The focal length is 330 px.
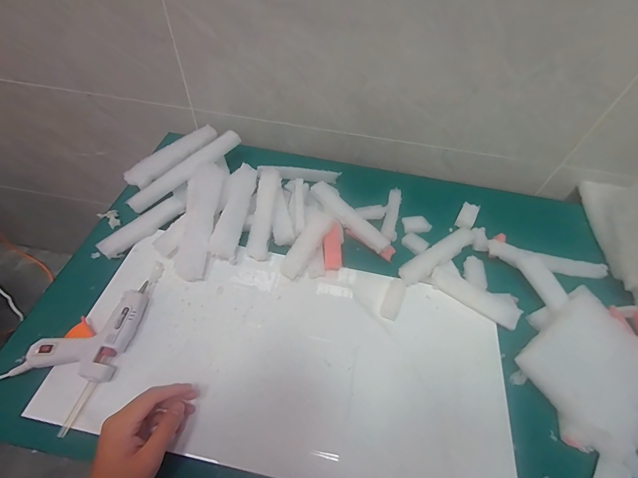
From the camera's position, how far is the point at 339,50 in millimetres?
600

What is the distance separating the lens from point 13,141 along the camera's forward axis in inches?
41.49

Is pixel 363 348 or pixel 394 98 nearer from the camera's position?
pixel 363 348

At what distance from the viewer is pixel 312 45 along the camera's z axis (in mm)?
602

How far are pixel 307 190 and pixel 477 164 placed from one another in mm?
375

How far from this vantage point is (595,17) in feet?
1.61

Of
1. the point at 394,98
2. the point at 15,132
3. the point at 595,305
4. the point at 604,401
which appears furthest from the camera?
the point at 15,132

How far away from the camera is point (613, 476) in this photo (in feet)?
1.29

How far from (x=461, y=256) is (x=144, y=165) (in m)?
0.60

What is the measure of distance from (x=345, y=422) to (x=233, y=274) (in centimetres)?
26.9

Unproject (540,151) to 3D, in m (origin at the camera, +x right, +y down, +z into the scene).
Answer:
(0.452, -0.180, 0.667)

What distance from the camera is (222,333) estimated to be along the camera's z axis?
471 mm

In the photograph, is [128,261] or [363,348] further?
[128,261]

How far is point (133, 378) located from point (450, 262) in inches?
20.05

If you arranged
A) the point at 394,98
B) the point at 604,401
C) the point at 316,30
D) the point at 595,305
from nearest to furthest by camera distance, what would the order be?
the point at 604,401 → the point at 595,305 → the point at 316,30 → the point at 394,98

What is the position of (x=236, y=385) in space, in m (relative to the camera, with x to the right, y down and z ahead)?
(-0.108, 0.193, 0.432)

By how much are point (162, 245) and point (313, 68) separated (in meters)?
0.43

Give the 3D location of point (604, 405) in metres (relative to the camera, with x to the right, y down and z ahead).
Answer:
(0.367, 0.214, 0.421)

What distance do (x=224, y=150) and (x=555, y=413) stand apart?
690mm

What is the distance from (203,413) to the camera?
41.1cm

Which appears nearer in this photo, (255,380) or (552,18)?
(255,380)

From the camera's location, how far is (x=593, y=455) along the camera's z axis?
0.41 meters

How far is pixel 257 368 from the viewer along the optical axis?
17.50 inches
